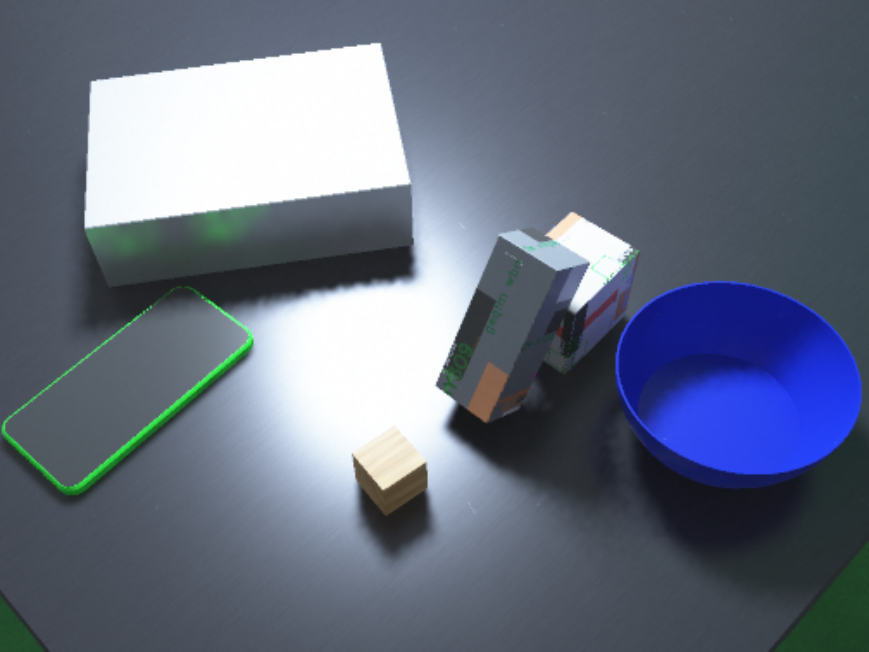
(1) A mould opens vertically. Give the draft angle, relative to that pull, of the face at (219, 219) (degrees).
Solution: 1 deg
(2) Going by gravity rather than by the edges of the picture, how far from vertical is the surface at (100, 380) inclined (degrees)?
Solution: 90 deg
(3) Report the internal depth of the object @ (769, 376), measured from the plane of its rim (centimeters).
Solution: 5 cm
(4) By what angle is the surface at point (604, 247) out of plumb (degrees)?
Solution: 90 deg
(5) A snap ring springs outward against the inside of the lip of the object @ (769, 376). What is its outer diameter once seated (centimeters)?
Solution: 13 cm
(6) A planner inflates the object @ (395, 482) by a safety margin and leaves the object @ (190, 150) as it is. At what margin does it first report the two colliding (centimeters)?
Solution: 16 cm
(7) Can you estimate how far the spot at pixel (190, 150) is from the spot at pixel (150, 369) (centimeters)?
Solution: 15 cm
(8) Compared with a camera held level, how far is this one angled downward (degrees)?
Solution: 51 deg
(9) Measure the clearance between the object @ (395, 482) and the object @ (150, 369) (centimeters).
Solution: 12 cm
